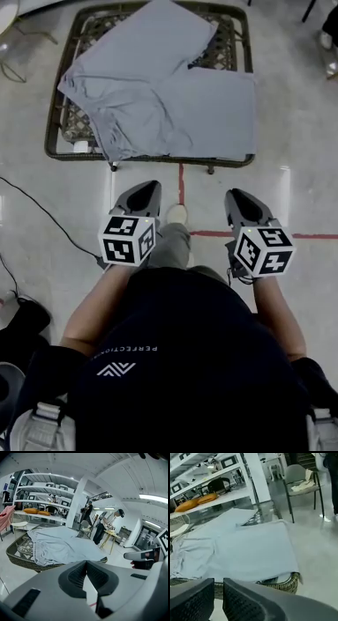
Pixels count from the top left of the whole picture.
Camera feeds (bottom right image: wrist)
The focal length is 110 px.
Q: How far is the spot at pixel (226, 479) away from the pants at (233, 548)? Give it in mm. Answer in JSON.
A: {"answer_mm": 2192}
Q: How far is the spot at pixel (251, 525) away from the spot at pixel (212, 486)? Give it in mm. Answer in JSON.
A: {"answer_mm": 2054}
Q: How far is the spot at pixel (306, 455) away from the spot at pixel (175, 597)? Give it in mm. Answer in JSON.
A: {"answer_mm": 5402}
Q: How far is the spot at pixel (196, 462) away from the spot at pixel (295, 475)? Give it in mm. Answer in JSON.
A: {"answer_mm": 1777}
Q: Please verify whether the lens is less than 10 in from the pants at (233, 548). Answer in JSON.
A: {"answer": false}
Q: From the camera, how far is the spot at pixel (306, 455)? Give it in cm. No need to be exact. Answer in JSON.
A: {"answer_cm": 375}
